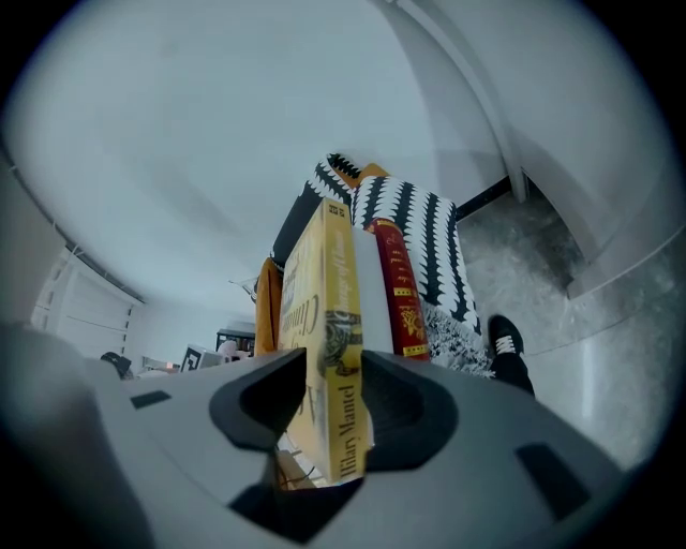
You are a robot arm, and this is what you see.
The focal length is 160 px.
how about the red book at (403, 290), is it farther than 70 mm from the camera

Yes.

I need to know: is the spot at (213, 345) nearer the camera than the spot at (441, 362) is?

No.

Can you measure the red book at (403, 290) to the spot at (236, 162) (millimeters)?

572 mm.

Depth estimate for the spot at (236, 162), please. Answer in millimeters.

391 mm.

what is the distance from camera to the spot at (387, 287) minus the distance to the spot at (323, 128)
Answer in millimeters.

-175 mm.

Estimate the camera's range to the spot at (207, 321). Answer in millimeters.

2528 mm.

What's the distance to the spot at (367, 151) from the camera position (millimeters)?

392 mm.

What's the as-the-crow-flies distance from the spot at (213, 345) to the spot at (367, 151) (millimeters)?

3620 mm.

